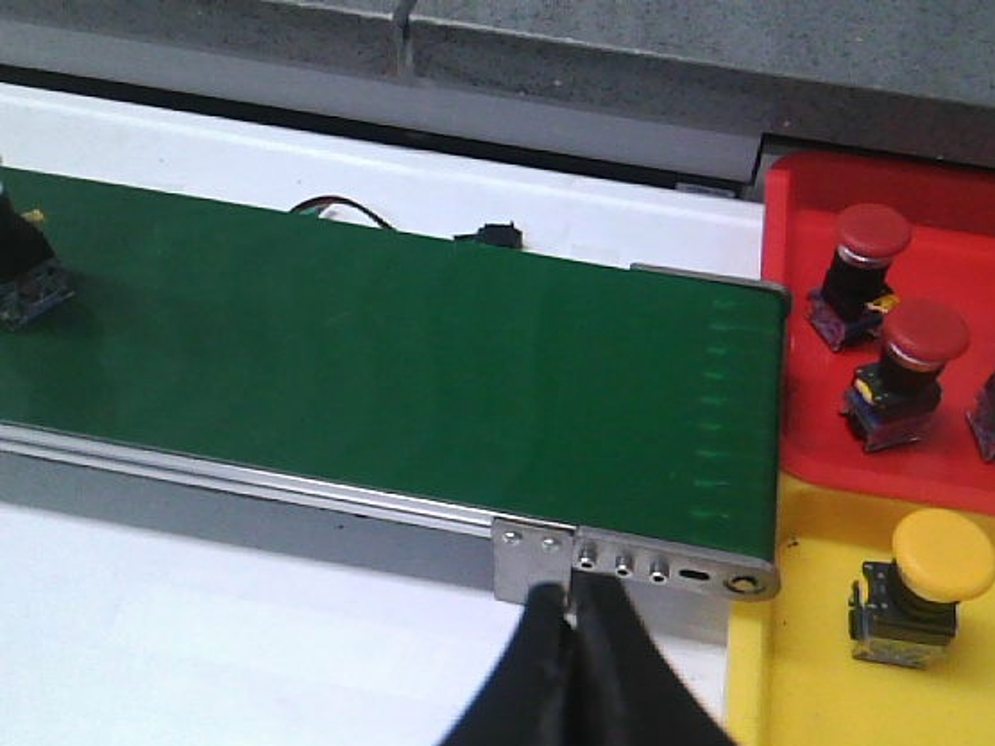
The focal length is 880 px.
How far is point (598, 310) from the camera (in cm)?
41.5
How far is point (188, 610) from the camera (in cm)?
38.9
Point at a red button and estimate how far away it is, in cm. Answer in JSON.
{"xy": [872, 231], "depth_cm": 44.6}
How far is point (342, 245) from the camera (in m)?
0.432
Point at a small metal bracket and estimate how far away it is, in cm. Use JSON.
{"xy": [530, 550], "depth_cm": 35.7}
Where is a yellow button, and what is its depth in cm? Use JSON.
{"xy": [943, 555], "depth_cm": 33.2}
